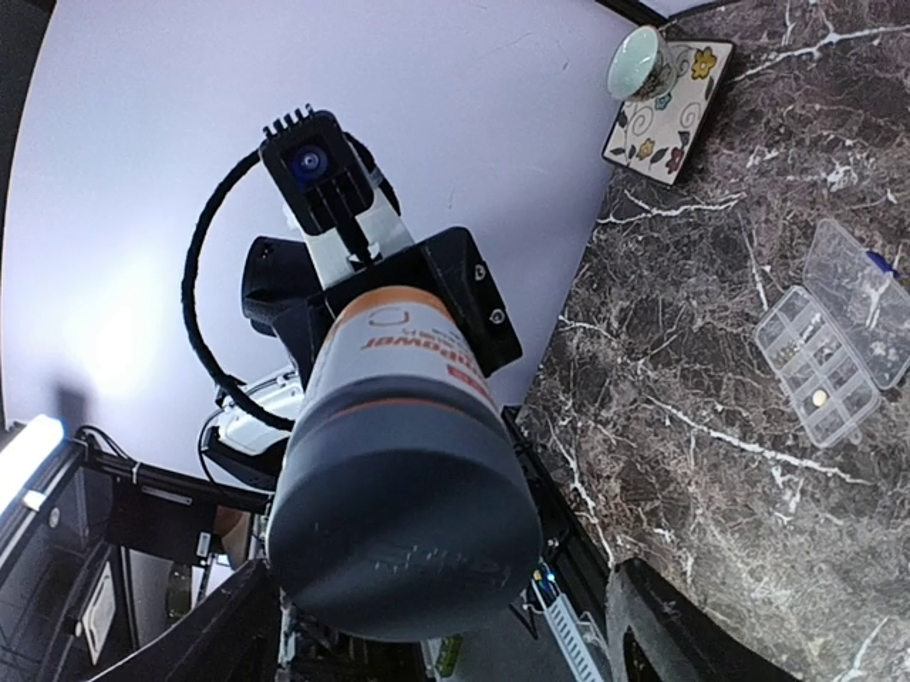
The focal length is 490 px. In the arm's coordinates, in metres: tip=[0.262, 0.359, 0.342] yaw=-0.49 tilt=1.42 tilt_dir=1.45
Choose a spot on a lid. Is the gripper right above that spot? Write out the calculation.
Lid: pixel (860, 294)
Where the gripper would land: (443, 589)
Error right in the image: about 0.051 m
Error up in the image: about 0.191 m
Image right, in the arm's axes = (cos(yaw), sin(yaw)) = (cos(-0.49), sin(-0.49)) = (0.882, -0.471)
Image up, in the arm's axes = (-sin(yaw), cos(yaw)) = (0.471, 0.882)
Move = error right * image right + error up * image up = 0.051 * (0.882, -0.471) + 0.191 * (0.471, 0.882) = (0.135, 0.144) m
Goal = tip + move = (0.262, 0.359) + (0.135, 0.144) = (0.397, 0.503) m
Distance to move = sqrt(0.135^2 + 0.144^2) = 0.197 m
Lined up (within 0.02 m)? 0.197 >= 0.02, so no
